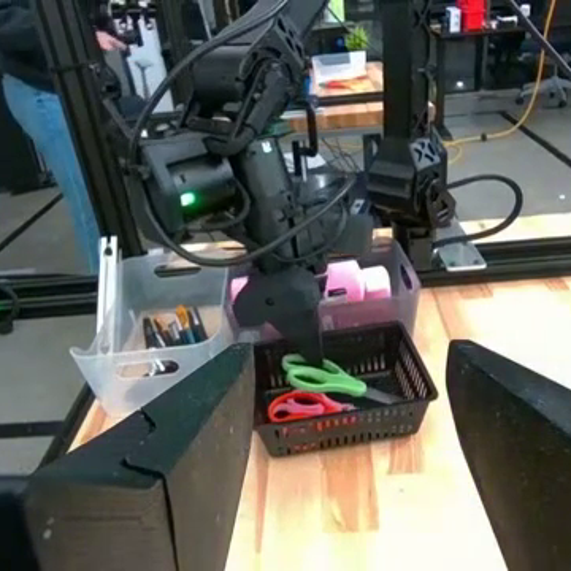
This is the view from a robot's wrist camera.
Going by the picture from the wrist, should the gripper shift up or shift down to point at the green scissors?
Shift down, then it points at the green scissors.
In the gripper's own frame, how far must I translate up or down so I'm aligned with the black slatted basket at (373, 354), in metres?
Move 0.191 meters down.
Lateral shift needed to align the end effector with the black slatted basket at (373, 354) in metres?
Just about 0.048 meters to the right.
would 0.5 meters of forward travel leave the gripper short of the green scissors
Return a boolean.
false
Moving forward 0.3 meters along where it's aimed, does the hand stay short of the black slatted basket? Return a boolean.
true
